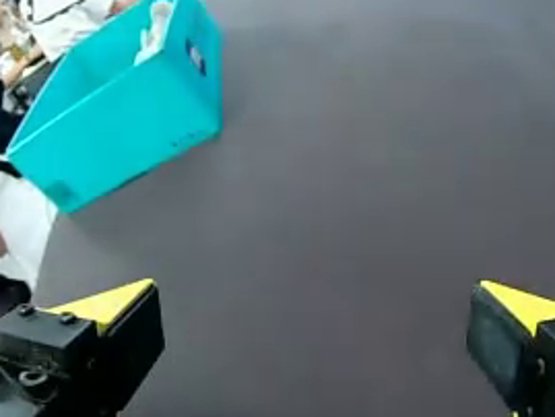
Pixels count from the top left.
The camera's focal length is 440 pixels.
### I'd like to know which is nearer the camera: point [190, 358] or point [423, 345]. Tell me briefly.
Point [423, 345] is the nearer one.

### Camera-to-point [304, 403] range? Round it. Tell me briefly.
Estimated at 0.29 m.

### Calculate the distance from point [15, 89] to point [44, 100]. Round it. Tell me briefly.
Best guess: 1.82 m.

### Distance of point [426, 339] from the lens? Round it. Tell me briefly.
0.28 m, roughly.

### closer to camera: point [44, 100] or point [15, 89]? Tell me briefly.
Point [44, 100] is closest.

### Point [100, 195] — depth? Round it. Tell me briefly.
Roughly 0.62 m.

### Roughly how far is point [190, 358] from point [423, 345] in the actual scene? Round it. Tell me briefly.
Approximately 0.20 m.

